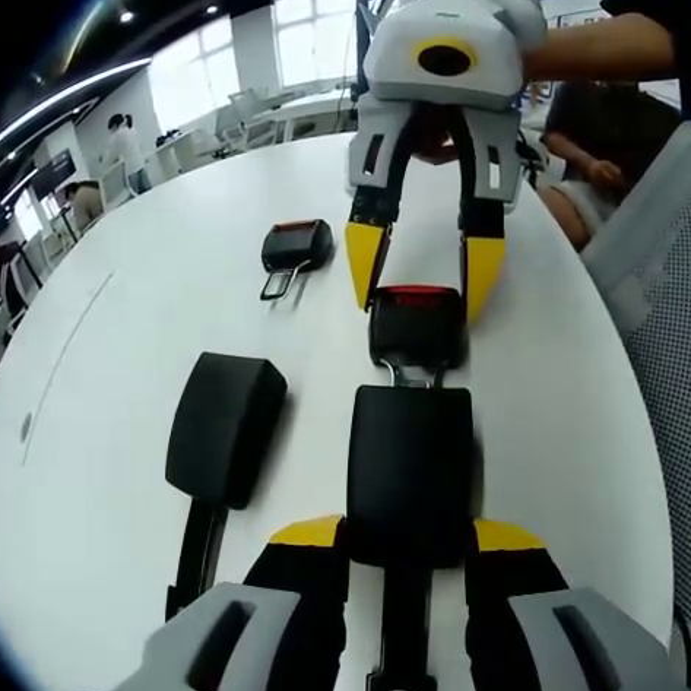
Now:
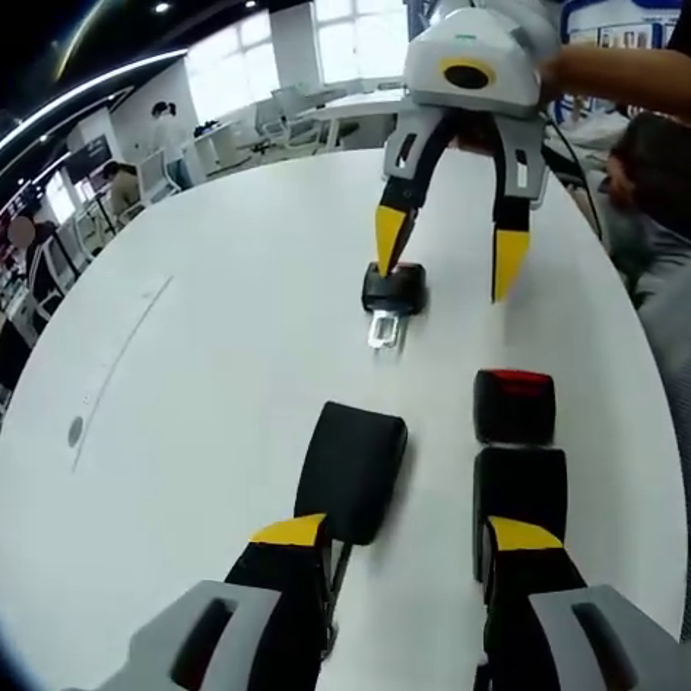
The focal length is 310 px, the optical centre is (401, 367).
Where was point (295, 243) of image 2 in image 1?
[222, 224]
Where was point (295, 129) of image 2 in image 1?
[253, 131]
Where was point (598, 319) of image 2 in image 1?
[531, 261]
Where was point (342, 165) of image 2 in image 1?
[281, 154]
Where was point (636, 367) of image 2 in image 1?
[580, 307]
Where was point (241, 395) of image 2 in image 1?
[153, 365]
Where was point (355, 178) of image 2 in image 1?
[290, 163]
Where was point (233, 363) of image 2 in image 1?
[150, 337]
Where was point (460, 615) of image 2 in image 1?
[363, 605]
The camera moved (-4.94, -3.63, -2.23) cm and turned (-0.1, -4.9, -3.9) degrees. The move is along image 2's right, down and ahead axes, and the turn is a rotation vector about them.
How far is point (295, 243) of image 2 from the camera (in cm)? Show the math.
Match in image 1: (222, 224)
Lens distortion: too large to triangulate
Depth by eye ≈ 33.5 cm
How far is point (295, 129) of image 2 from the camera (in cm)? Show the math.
Match in image 1: (253, 131)
Lens distortion: too large to triangulate
Depth by eye ≈ 175.5 cm
